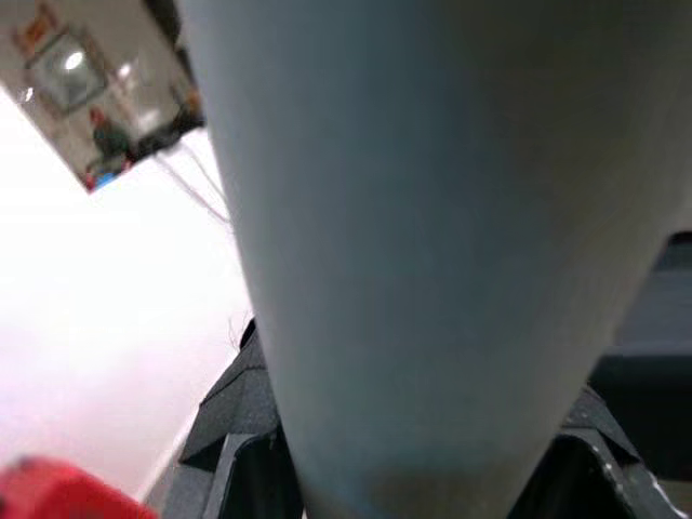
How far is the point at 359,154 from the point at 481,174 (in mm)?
17

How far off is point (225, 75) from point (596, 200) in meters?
0.06

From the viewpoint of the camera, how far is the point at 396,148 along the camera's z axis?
61mm

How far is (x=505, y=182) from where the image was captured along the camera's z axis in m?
0.06

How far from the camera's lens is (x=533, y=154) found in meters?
0.06

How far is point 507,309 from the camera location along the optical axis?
0.07 m

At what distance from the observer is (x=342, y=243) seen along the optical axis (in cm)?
6.9

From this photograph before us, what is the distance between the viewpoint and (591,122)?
0.199 ft

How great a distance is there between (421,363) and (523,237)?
0.090 ft

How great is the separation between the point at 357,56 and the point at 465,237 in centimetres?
3.0

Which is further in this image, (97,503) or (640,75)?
(97,503)

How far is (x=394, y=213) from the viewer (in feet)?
0.21

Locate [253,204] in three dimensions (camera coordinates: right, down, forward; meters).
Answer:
(-0.016, -0.008, 0.075)

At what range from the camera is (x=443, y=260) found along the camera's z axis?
0.07 meters

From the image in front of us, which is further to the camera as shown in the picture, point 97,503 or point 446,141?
point 97,503

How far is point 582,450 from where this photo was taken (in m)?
0.07

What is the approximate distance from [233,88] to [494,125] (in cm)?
3.9

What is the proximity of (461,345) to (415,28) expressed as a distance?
4.9 cm

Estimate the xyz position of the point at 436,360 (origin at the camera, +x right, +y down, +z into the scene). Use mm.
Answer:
(15, 18, 75)

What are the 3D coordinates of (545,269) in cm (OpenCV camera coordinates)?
(3.1, 0.3, 6.8)
